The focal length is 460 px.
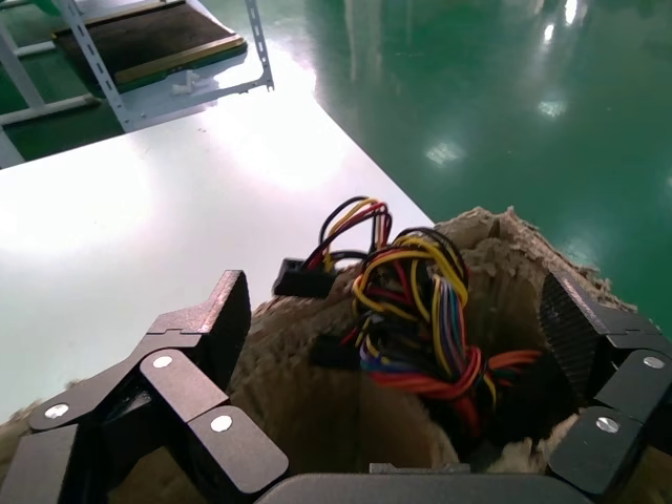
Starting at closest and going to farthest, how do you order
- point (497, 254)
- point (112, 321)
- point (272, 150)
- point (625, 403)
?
point (625, 403), point (497, 254), point (112, 321), point (272, 150)

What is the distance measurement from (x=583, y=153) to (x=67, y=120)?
7.387 feet

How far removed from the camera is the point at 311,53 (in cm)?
263.8

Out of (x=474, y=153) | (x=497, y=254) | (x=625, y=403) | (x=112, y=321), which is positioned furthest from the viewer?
(x=474, y=153)

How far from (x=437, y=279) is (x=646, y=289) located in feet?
4.83

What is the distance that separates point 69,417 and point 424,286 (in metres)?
0.13

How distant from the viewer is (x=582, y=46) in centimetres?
244.9

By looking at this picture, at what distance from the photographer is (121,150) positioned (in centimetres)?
80.4

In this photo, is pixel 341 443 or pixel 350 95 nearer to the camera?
pixel 341 443

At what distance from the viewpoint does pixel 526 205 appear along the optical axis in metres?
1.64

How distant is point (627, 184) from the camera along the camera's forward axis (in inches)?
65.46

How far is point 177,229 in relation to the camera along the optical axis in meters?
0.65

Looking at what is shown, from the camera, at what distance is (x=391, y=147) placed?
6.368 feet

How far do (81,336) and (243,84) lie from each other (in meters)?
1.17

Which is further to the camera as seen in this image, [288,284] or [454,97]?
[454,97]

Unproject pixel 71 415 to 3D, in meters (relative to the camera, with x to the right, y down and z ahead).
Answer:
(-0.052, 0.032, 0.092)

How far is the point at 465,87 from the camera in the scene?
224.1 cm

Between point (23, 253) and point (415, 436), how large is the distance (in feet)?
2.14

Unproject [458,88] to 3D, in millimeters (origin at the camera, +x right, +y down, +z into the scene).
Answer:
(607, -808, 2236)

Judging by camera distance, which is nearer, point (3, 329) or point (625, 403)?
point (625, 403)

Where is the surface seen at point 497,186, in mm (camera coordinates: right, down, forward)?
(618, -251, 1718)

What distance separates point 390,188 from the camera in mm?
677

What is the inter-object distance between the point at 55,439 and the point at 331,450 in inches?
8.32
